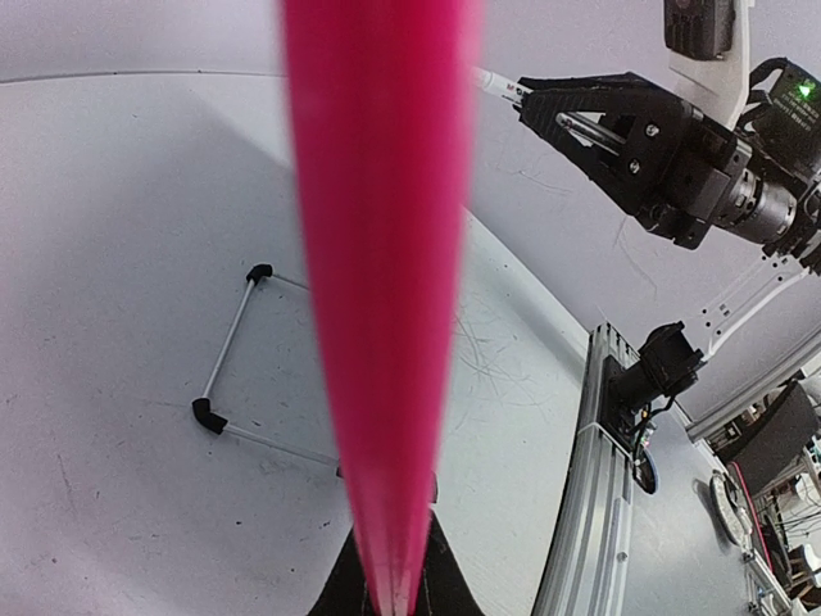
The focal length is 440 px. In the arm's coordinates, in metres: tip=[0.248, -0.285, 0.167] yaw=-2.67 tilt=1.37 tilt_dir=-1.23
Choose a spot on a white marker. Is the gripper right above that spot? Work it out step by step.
White marker: at (494, 84)
Going straight down, the gripper lands at: (226, 601)
Error right in the image ≈ 0.000 m
Error up in the image ≈ 0.157 m
Image right, in the arm's axes = (cos(yaw), sin(yaw)) = (cos(-2.67), sin(-2.67)) = (-0.891, -0.454)
Image up, in the arm's axes = (-sin(yaw), cos(yaw)) = (0.454, -0.891)
Move = error right * image right + error up * image up = 0.000 * (-0.891, -0.454) + 0.157 * (0.454, -0.891) = (0.071, -0.140) m
Target = tip + move = (0.248, -0.285) + (0.071, -0.140) = (0.319, -0.425) m
Length of the move = sqrt(0.071^2 + (-0.140)^2) = 0.157 m
Lined up (within 0.02 m)? 0.157 >= 0.02, so no
